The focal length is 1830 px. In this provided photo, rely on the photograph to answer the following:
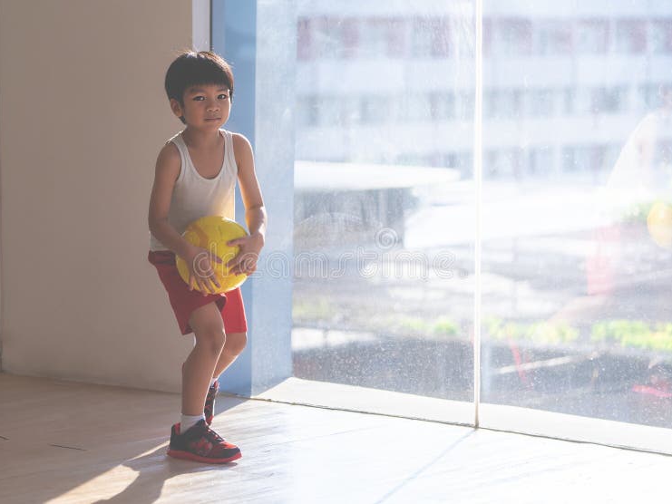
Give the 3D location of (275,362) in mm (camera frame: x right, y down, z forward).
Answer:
(-212, 384, 6368)

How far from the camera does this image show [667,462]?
15.5 ft

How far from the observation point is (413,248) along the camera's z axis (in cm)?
584

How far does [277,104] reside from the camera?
6.28 meters

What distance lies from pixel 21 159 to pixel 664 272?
118 inches

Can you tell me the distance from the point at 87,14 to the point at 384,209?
61.0 inches

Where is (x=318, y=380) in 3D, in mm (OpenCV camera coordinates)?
(-59, 438, 6224)

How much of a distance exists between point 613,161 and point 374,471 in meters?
1.31

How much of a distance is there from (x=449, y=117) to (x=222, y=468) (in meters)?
1.63

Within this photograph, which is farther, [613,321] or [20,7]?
[20,7]

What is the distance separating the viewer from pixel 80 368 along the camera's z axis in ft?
22.4

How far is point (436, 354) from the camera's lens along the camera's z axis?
18.9 feet

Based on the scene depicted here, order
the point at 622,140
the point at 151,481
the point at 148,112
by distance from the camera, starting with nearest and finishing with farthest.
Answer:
the point at 151,481, the point at 622,140, the point at 148,112

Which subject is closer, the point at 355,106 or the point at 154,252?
the point at 154,252

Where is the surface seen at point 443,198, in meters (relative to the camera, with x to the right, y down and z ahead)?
(0.34, -0.17, 5.72)

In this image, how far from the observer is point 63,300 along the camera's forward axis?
6960 millimetres

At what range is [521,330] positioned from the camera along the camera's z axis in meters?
5.56

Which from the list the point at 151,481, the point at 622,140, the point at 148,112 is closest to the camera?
the point at 151,481

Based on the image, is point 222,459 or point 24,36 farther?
point 24,36

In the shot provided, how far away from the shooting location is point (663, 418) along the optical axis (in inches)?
201

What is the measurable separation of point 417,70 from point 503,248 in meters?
0.64

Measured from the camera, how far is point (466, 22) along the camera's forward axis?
5.61m

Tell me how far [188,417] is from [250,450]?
0.24m
